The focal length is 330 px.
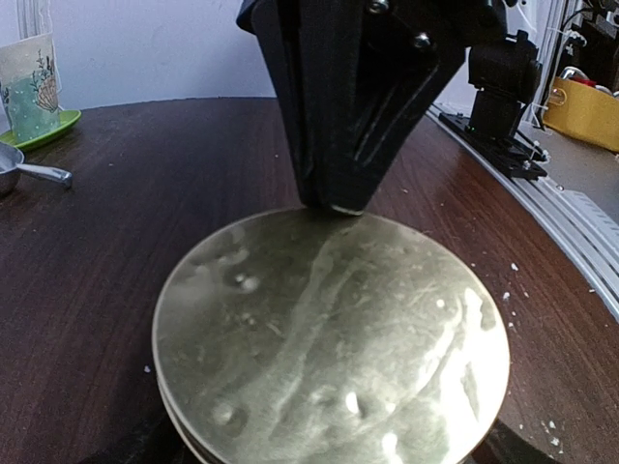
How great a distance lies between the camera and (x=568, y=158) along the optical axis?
1.346 feet

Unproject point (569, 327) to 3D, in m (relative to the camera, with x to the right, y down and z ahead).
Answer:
(0.149, 0.051, 0.148)

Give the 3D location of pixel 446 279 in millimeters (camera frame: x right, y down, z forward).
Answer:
(33, 10, 78)

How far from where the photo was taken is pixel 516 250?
0.205m

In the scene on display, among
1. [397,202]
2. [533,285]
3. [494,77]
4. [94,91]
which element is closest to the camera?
[533,285]

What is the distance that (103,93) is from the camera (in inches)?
18.67

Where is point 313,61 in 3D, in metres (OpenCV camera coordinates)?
(-0.001, -0.050, 0.081)

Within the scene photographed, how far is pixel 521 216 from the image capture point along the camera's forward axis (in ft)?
0.810

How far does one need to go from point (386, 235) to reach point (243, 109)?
38.6 cm

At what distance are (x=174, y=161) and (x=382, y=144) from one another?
0.765 feet

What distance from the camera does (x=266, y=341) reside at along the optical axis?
61mm

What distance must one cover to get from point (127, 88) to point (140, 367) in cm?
56.0

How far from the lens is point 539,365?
0.423 feet

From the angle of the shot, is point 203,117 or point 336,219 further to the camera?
point 203,117

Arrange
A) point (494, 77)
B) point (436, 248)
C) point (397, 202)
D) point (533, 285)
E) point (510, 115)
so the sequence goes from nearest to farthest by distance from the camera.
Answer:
point (436, 248), point (533, 285), point (397, 202), point (494, 77), point (510, 115)

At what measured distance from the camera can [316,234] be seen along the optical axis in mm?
88

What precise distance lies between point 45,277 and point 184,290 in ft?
0.501

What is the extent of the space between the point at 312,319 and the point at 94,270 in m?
0.156

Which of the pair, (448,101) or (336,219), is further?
(448,101)

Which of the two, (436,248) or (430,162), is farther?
(430,162)

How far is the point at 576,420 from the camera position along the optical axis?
10.3cm

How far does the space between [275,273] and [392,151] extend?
5.4cm

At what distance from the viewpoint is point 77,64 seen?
0.433 metres
